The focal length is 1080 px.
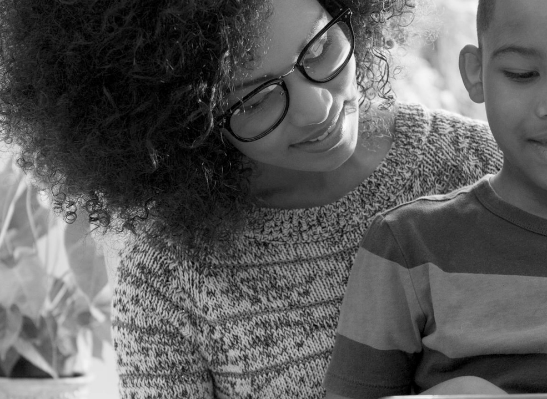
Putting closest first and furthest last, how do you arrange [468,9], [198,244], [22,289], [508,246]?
[508,246] → [198,244] → [22,289] → [468,9]

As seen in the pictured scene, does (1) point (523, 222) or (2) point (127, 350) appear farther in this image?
(2) point (127, 350)

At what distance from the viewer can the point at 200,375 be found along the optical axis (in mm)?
1264

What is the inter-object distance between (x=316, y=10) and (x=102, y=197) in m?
0.33

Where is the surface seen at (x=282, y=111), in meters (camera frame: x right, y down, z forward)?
(0.01, -0.09, 1.07)

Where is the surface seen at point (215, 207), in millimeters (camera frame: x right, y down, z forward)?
(-64, 9, 1195)

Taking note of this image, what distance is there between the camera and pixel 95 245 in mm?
1781

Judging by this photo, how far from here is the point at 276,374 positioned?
1.23 meters

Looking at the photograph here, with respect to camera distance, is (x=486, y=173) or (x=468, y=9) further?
(x=468, y=9)

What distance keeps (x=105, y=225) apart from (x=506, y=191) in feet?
1.49

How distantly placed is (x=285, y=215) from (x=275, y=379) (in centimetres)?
19

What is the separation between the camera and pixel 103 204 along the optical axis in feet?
4.07

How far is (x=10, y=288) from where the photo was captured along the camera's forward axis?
1.85 m

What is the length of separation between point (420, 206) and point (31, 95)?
0.43 meters

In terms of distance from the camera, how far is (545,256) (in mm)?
1011

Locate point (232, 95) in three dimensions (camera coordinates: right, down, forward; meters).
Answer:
(-0.04, -0.10, 1.09)

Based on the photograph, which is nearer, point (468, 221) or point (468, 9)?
point (468, 221)

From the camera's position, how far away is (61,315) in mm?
1908

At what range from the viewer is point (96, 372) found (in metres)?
2.26

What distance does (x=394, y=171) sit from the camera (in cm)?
128

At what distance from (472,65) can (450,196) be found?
13 centimetres

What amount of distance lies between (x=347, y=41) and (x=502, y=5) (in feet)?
0.59

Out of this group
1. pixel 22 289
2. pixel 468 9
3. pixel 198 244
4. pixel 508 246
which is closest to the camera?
pixel 508 246
